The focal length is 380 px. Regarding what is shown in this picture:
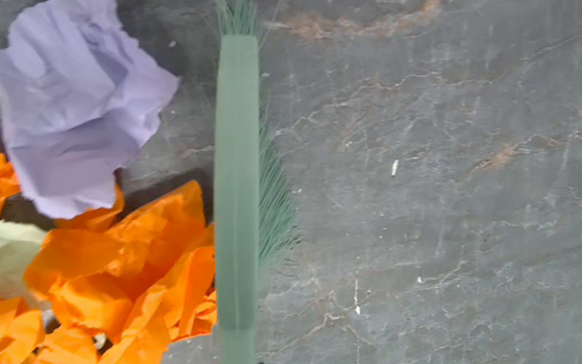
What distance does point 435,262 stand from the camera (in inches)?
10.71

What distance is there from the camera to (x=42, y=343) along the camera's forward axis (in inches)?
6.07

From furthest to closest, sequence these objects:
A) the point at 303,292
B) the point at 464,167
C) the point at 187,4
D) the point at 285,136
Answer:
the point at 464,167 > the point at 303,292 > the point at 285,136 > the point at 187,4

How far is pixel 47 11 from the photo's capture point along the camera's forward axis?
13.1 centimetres

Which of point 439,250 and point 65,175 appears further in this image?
point 439,250

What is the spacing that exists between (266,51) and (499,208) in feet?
0.659

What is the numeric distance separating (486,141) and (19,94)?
26.1cm

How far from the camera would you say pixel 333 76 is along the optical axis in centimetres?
19.9

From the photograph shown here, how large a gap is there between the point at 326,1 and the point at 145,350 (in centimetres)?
17.9

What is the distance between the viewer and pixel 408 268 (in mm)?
263

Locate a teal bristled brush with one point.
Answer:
(235,188)

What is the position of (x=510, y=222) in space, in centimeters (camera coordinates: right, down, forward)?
(15.1, 2.6, 29.4)

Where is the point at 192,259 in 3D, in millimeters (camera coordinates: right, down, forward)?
(-46, 33, 167)

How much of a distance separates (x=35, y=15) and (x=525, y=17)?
26.3 cm

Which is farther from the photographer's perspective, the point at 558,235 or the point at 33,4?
the point at 558,235

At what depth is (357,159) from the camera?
220 millimetres

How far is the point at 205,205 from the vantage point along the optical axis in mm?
187

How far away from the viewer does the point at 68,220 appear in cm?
15.4
